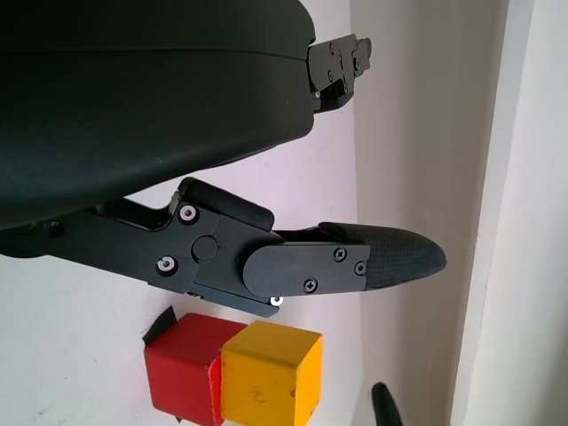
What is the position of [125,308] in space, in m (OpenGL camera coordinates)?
(-0.087, -0.055, -0.192)

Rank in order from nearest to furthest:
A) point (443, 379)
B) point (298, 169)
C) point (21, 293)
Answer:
point (21, 293), point (298, 169), point (443, 379)

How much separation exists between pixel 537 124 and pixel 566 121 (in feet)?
0.110

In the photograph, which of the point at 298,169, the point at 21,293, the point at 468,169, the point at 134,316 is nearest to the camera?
the point at 21,293

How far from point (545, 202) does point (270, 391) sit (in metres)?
0.547

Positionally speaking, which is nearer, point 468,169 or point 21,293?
point 21,293

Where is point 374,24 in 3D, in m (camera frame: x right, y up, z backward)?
(0.123, 0.251, -0.468)

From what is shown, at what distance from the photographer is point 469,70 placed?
0.456m

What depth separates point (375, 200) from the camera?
58.0 cm

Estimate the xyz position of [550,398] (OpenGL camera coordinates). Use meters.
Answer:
(0.548, -0.386, -0.708)

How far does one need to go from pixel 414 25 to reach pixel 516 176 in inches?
10.69

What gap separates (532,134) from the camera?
0.488m

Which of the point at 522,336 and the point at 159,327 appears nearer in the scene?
the point at 159,327

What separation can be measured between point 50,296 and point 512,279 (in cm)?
68.9

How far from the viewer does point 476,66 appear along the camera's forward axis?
17.76 inches

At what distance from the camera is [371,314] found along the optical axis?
2.314ft

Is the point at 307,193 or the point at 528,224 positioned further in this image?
the point at 528,224

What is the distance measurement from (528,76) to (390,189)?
9.24 inches

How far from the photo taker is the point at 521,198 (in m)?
0.539

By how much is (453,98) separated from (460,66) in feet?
0.139

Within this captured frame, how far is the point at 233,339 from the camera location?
20.6 cm

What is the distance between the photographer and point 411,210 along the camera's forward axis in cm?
56.8

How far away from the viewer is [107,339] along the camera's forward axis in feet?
0.596
